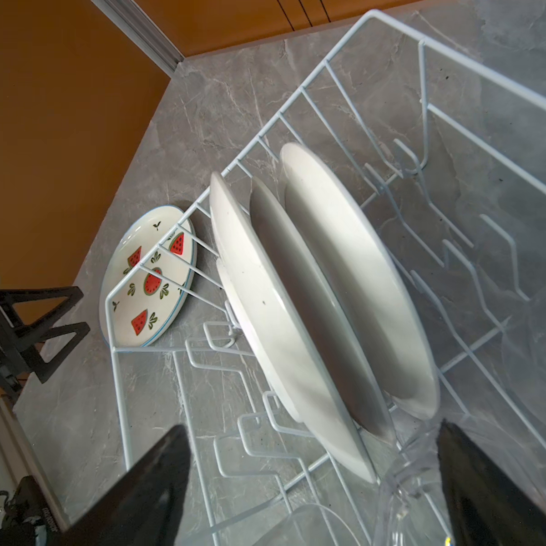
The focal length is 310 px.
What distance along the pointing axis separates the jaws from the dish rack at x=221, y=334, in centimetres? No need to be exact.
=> 23 cm
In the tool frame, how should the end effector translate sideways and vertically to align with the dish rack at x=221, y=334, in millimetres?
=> 104 mm left, 144 mm down
